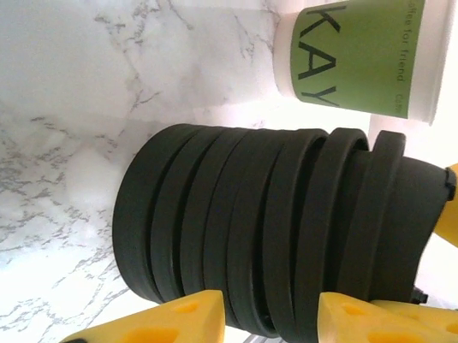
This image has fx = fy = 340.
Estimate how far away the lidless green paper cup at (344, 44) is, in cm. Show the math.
Real size ≈ 11.1 cm
Edge pixels: (275, 33), (443, 62)
Size in pixels = √((443 - 275)² + (62 - 33)²) = 170 px
Distance from the camera = focal length × real size / size in pixels = 340 × 11.1 / 170 = 22.2 cm
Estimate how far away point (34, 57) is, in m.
0.10
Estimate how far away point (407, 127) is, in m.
0.73
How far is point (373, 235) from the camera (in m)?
0.10
